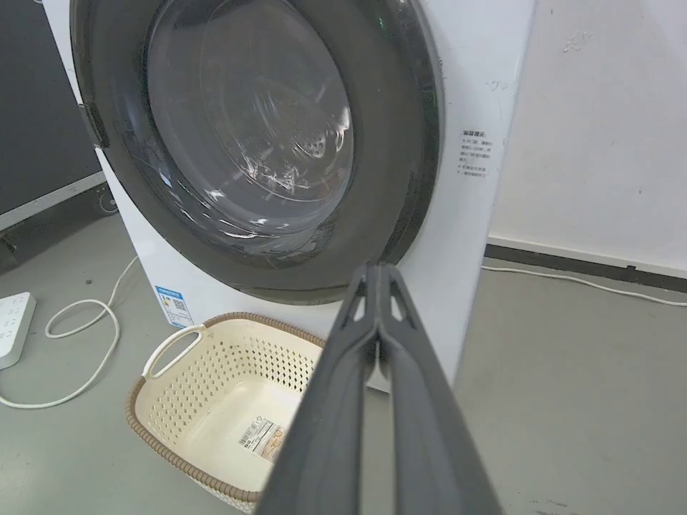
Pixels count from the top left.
What is the true 3D distance from the surface at (333, 290) to the surface at (535, 374)?
A. 0.474 meters B. 0.125 meters C. 0.923 meters D. 0.244 meters

A. 0.474 meters

Is it more than 0.87 meters from the camera to the surface at (333, 290)?
A. Yes B. No

B. No

depth of the surface at (469, 81)
A. 0.309 meters B. 1.369 meters C. 0.651 meters

A. 0.309 meters

From where this photo was taken, how far away is the surface at (535, 374)?
A. 0.147 meters B. 0.312 meters C. 0.660 meters

C. 0.660 meters

Can you tell how far the surface at (662, 361) is from the camera?
A. 0.651 meters B. 0.452 meters

A. 0.651 meters

The surface at (200, 50) and the surface at (680, 388): which of them is farther from the lens?
A. the surface at (680, 388) B. the surface at (200, 50)

A. the surface at (680, 388)

